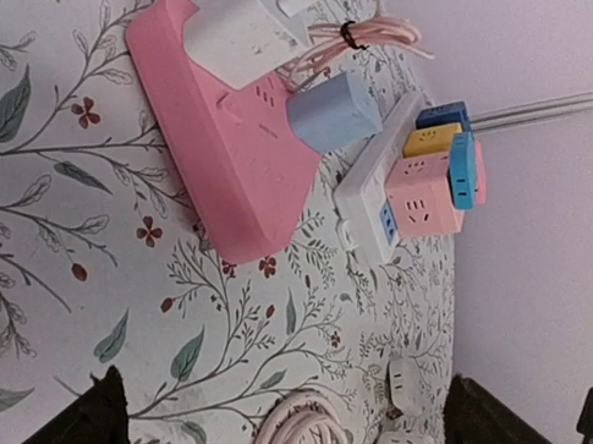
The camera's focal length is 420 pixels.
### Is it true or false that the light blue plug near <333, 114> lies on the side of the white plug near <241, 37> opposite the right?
False

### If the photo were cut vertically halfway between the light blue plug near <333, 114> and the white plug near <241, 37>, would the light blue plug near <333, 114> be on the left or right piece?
Right

